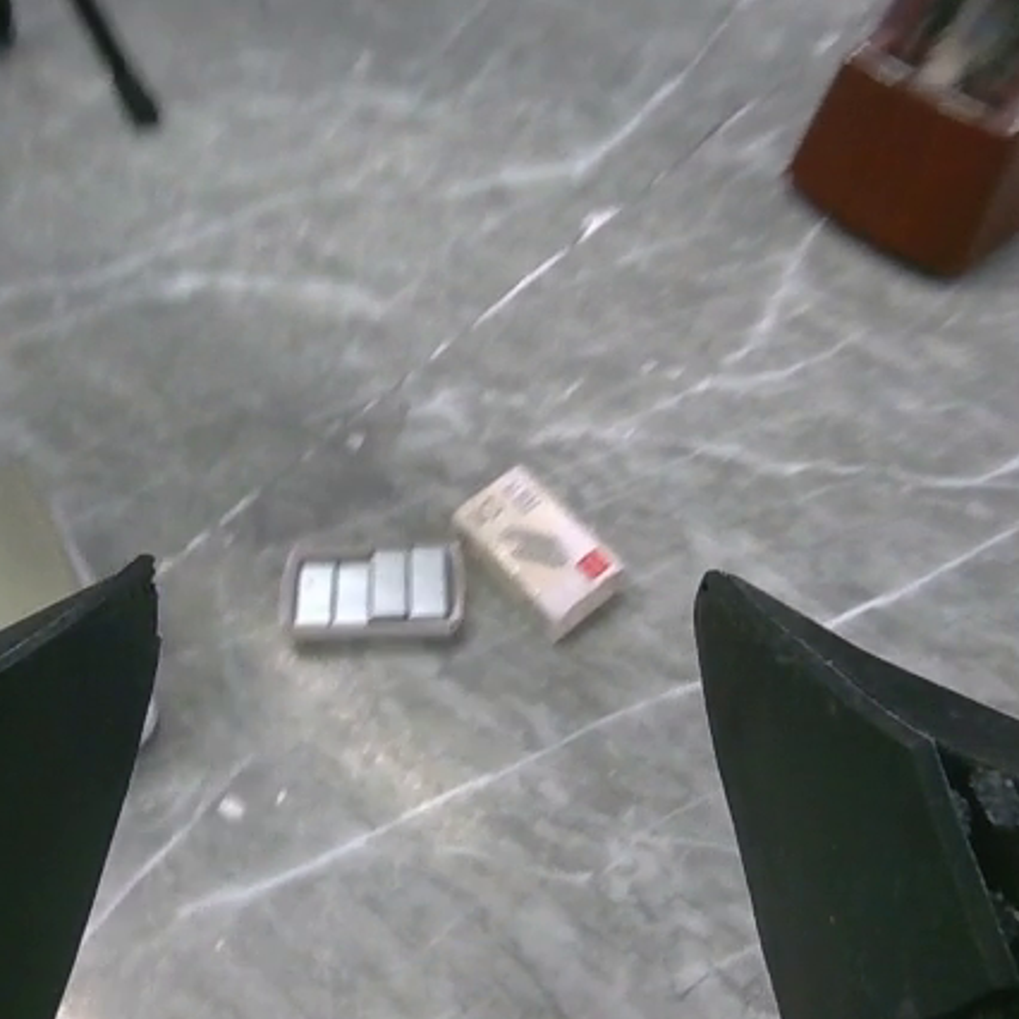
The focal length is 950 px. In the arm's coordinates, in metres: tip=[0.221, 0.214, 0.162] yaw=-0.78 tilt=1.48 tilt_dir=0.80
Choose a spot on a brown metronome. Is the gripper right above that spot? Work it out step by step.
Brown metronome: at (979, 92)
Where the gripper would land: (472, 843)
Error right in the image ≈ 0.199 m
Error up in the image ≈ 0.258 m
Image right, in the arm's axes = (cos(yaw), sin(yaw)) = (cos(-0.78), sin(-0.78)) = (0.711, -0.703)
Image up, in the arm's axes = (-sin(yaw), cos(yaw)) = (0.703, 0.711)
Move = error right × image right + error up × image up = 0.199 × (0.711, -0.703) + 0.258 × (0.703, 0.711) = (0.323, 0.044) m
Target = tip + move = (0.221, 0.214) + (0.323, 0.044) = (0.544, 0.258) m
Distance to move = √(0.323² + 0.044²) = 0.326 m
Lined up (within 0.02 m)? 0.326 ≥ 0.02, so no
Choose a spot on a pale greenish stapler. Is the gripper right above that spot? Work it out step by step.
Pale greenish stapler: at (22, 544)
Where the gripper would land: (472, 843)
Error right in the image ≈ -0.163 m
Error up in the image ≈ 0.104 m
Image right, in the arm's axes = (cos(yaw), sin(yaw)) = (cos(-0.78), sin(-0.78)) = (0.711, -0.703)
Image up, in the arm's axes = (-sin(yaw), cos(yaw)) = (0.703, 0.711)
Move = error right × image right + error up × image up = -0.163 × (0.711, -0.703) + 0.104 × (0.703, 0.711) = (-0.043, 0.189) m
Target = tip + move = (0.221, 0.214) + (-0.043, 0.189) = (0.178, 0.403) m
Distance to move = √((-0.043)² + 0.189²) = 0.194 m
Lined up (within 0.02 m)? 0.194 ≥ 0.02, so no
